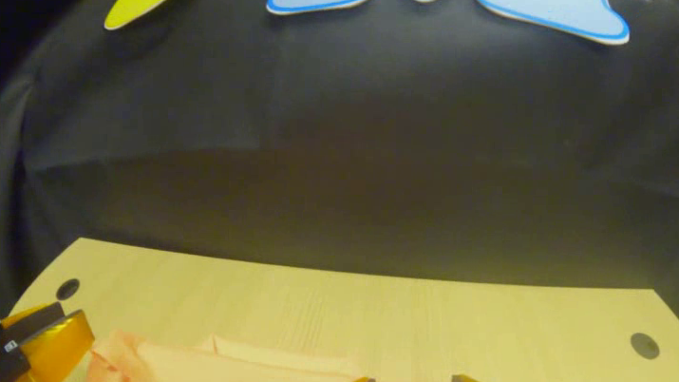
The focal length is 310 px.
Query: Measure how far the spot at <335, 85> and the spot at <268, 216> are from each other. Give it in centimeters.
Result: 17.7 cm
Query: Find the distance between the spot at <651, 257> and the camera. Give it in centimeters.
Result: 26.4 cm
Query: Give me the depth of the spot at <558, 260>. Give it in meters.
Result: 0.301 m
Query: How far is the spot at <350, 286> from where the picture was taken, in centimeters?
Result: 33.8 cm
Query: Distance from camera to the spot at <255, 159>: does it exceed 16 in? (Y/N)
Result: N
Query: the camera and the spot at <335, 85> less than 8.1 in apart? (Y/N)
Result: N
